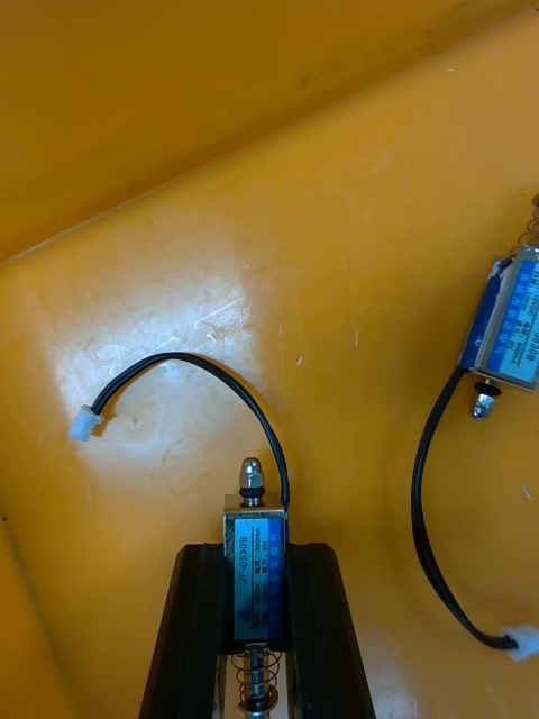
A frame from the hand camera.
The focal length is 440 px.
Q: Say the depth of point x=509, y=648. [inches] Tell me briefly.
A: It's about 4.2 inches away.
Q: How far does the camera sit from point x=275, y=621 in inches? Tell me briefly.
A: Roughly 3.7 inches.
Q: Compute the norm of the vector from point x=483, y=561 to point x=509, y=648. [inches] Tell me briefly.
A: About 0.8 inches apart.
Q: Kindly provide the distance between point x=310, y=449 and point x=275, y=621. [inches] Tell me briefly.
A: Straight line: 1.5 inches.
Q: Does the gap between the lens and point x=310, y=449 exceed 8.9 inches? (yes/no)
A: no
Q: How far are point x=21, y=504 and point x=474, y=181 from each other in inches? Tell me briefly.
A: Around 5.8 inches.
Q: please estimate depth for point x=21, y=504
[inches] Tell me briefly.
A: I'd say 4.8 inches.
